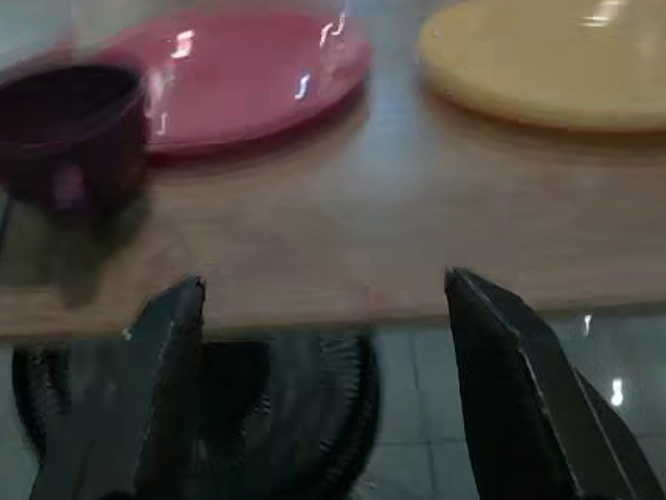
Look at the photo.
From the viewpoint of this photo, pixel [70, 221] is 30.9 cm away.
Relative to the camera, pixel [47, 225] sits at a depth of 32.6 cm.
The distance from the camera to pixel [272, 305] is 27.4 cm.
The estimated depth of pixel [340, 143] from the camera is 37.1 cm.
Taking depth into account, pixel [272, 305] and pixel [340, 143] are 13.3 cm apart.
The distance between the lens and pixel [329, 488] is 58.2 cm.
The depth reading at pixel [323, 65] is 43.2 cm.
